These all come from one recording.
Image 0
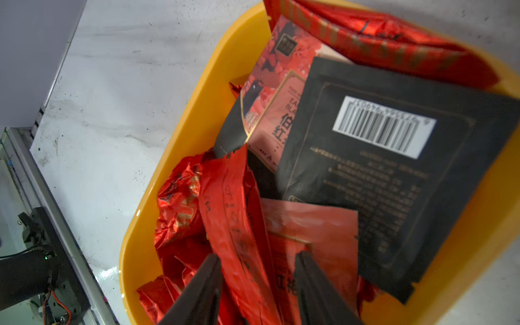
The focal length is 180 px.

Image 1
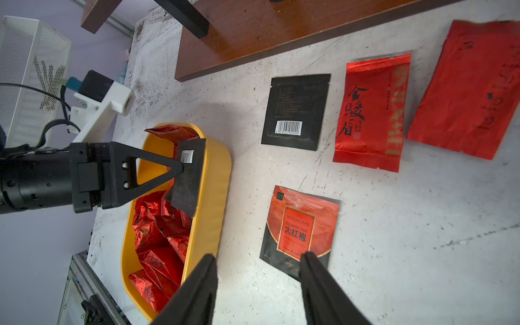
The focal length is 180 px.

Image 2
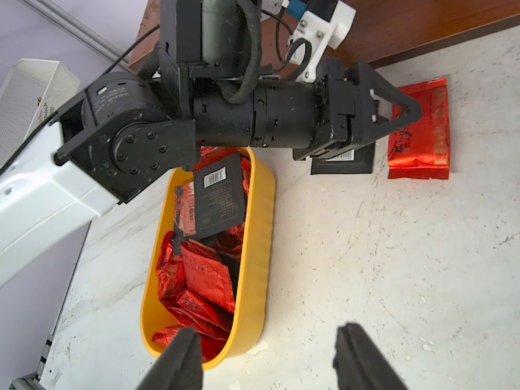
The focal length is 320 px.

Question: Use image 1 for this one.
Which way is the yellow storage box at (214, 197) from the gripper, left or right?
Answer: Left.

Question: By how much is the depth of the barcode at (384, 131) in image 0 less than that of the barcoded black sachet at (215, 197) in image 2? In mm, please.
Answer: 316mm.

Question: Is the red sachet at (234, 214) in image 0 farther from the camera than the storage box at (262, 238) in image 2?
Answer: No.

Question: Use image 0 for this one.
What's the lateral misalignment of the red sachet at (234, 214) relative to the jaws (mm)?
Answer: Left: 13mm.

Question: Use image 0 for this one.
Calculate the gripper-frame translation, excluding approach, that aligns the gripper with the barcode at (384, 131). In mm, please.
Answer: Right: 56mm, then up: 62mm.

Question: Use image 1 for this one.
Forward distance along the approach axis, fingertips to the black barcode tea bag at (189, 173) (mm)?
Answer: 138mm.

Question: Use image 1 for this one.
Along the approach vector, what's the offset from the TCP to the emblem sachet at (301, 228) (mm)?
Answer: 89mm.

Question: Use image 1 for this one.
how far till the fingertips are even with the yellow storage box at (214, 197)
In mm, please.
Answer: 131mm.

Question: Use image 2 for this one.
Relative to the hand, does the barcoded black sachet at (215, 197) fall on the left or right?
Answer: Left.

